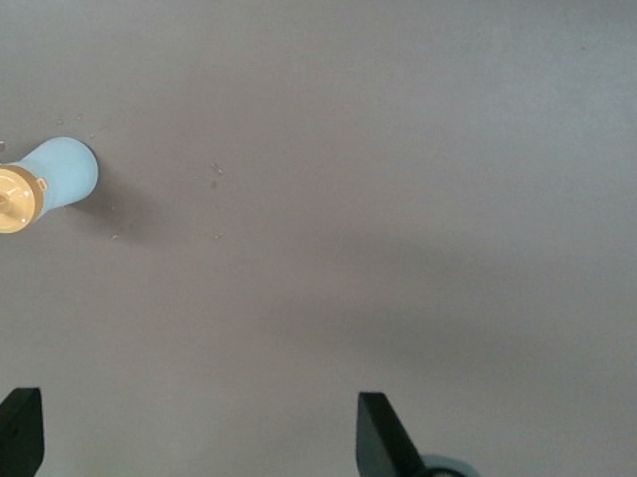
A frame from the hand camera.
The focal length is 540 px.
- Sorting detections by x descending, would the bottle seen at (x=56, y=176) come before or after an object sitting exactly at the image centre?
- after
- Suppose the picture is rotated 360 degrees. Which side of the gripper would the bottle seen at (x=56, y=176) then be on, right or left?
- left
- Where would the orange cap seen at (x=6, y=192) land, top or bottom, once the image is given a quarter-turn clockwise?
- top
